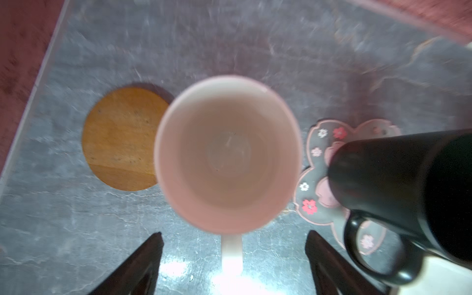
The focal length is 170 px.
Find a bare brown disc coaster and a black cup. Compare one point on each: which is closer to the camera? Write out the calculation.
Bare brown disc coaster: pixel (120, 139), depth ≈ 18.7 cm
Black cup: pixel (408, 191), depth ≈ 10.8 cm
Compare the depths: 10.8 < 18.7
Closer: black cup
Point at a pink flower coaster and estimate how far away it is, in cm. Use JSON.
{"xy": [321, 163], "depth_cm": 20.2}
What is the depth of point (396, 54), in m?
0.212
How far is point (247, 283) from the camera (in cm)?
19.7
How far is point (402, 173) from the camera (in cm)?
11.5
